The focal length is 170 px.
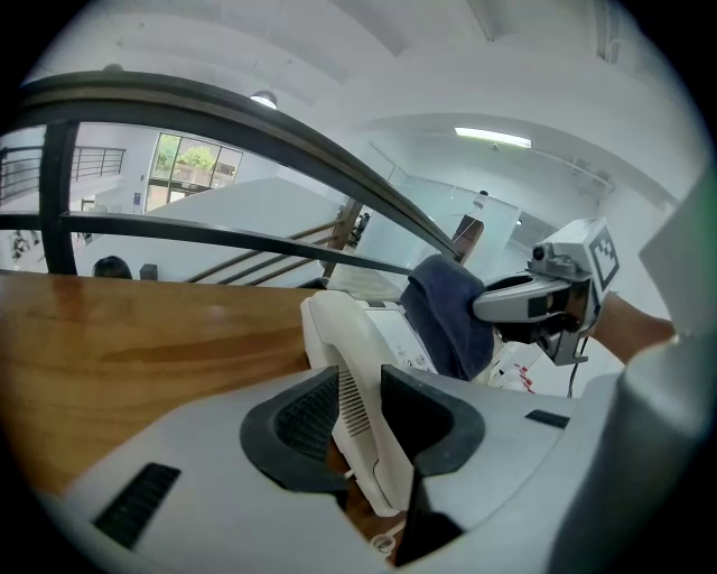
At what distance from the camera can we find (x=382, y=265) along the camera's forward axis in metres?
0.56

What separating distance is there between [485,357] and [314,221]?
2.32 m

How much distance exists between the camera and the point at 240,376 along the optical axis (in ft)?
0.44

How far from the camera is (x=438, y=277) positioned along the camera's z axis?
0.16 m

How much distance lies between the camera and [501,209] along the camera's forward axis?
2823 mm

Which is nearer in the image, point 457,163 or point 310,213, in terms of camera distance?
point 310,213

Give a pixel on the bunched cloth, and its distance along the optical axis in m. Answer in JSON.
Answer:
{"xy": [448, 314], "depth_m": 0.158}

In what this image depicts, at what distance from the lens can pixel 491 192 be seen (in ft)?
9.34

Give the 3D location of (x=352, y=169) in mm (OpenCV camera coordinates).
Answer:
(-18, -247, 315)

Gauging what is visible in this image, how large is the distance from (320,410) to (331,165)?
36.9cm

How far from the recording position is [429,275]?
16.6cm

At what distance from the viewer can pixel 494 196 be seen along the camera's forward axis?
9.257ft

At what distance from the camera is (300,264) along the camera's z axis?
7.373 ft

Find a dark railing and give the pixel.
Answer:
(223,113)

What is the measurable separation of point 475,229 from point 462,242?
15.7 cm

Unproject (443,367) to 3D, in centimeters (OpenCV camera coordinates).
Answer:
(9.0, 8.8, 16.4)

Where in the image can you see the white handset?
(352, 381)

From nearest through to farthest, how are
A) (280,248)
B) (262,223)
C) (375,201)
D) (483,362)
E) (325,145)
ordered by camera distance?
(483,362), (325,145), (280,248), (375,201), (262,223)
